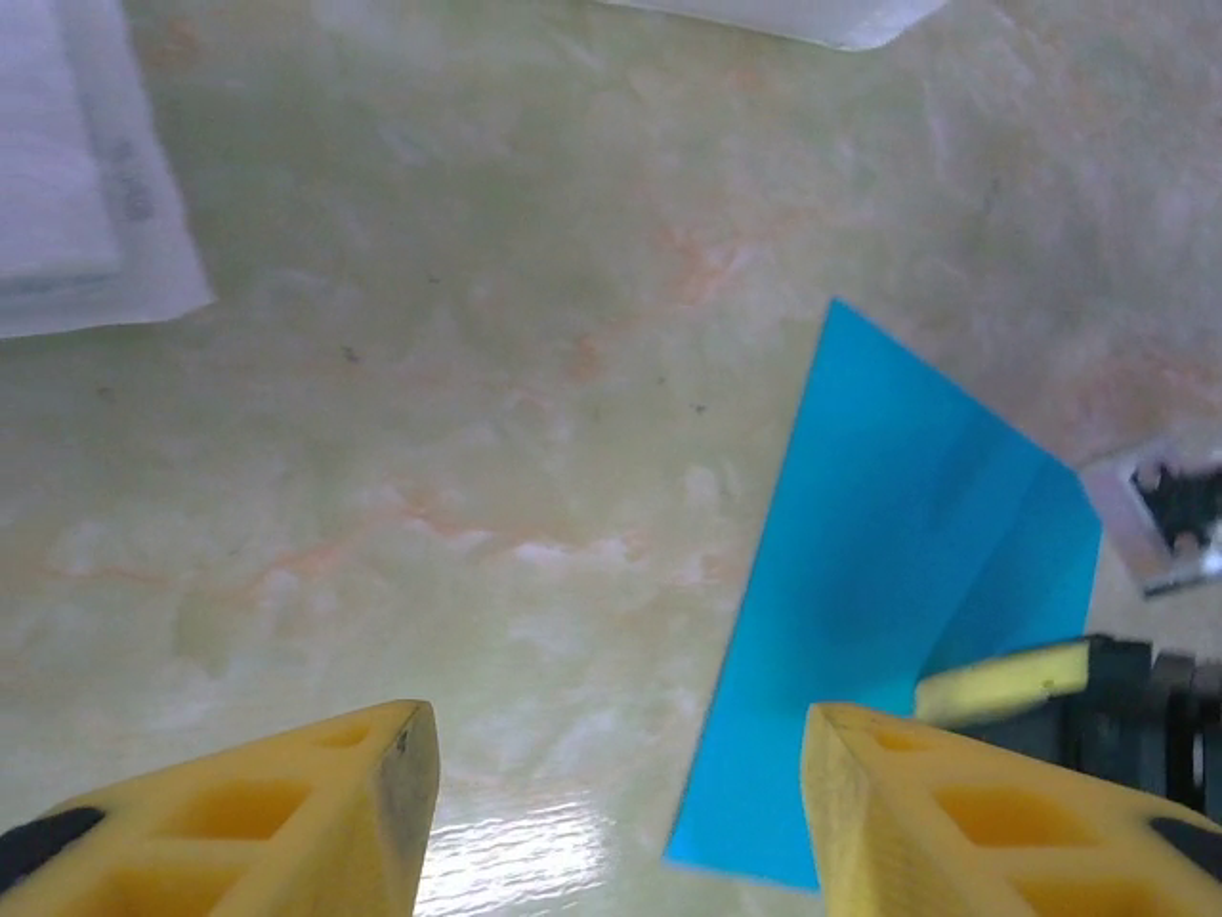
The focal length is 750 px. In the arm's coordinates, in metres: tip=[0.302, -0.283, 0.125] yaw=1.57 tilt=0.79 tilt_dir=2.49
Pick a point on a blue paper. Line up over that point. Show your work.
Blue paper: pixel (930, 543)
Going straight down, the gripper lands at: (394, 609)
Error right in the picture: about 0.206 m
Error up in the picture: about 0.017 m
Picture right, in the arm's axes = (cos(yaw), sin(yaw)) = (cos(1.57), sin(1.57)) = (0.001, 1.000)
Picture up, in the arm's axes = (-sin(yaw), cos(yaw)) = (-1.000, 0.001)
Move = error right * picture right + error up * picture up = 0.206 * (0.001, 1.000) + 0.017 * (-1.000, 0.001) = (-0.017, 0.206) m
Goal = tip + move = (0.302, -0.283) + (-0.017, 0.206) = (0.285, -0.077) m
Length of the move = sqrt((-0.017)^2 + 0.206^2) = 0.207 m
Lined up before moving (within 0.02 m)? 0.207 >= 0.02, so no
